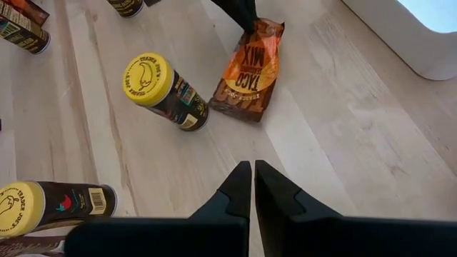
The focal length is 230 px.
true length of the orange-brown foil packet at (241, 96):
12cm.
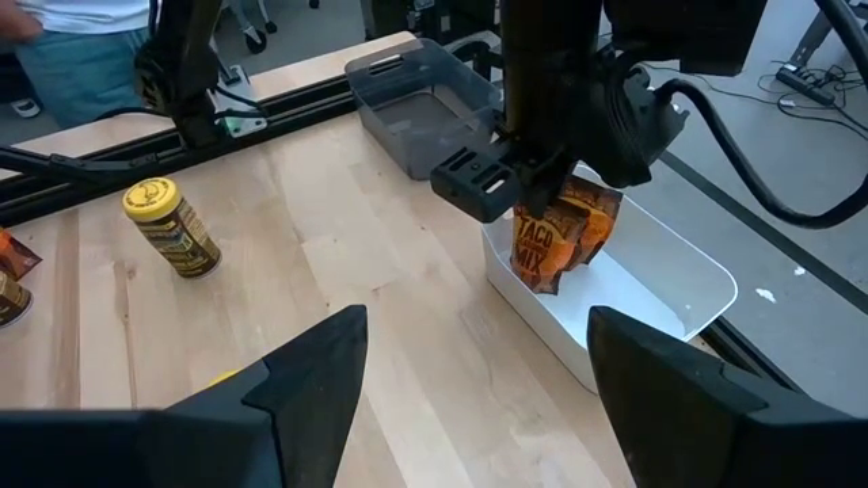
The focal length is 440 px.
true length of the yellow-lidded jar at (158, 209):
11cm.
